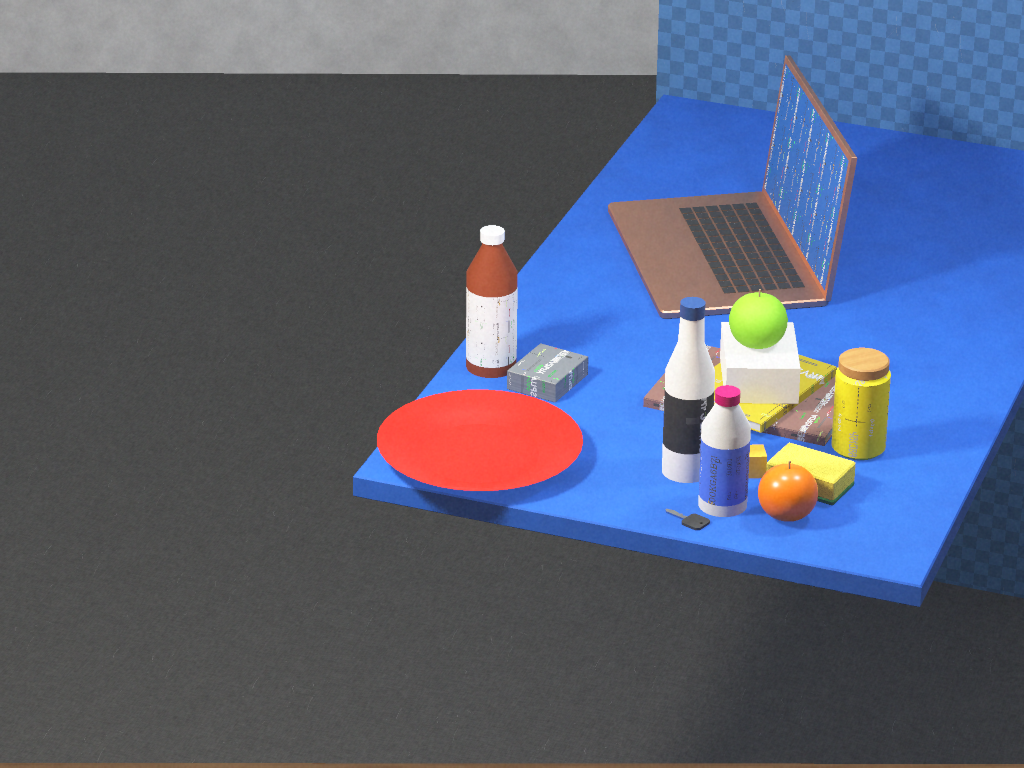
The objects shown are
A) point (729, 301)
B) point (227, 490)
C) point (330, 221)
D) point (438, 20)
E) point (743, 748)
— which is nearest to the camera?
point (729, 301)

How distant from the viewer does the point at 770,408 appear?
14.516 ft

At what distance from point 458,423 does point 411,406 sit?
0.062 metres

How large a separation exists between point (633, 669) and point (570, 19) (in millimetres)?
2218

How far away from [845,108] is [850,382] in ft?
3.313

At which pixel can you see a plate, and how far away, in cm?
[479, 440], 438.8 cm

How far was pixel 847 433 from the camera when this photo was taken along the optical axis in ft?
14.251

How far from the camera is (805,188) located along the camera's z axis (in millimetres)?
4811

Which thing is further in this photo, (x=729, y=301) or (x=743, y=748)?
(x=743, y=748)

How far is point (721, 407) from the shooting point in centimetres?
418.9

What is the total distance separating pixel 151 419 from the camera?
597.6 centimetres

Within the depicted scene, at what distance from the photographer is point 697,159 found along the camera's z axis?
5.126 m

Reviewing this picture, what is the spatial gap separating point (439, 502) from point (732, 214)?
0.847 metres

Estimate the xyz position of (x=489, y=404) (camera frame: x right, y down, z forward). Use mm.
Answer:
(-28, 26, 4446)

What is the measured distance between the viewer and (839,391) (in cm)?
433.0

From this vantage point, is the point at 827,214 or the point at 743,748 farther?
the point at 743,748

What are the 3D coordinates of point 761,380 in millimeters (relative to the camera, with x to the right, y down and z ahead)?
(310, -4, 4419)

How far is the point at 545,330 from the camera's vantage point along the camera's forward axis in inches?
183.29

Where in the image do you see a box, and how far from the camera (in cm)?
[547, 372], 449.6 cm
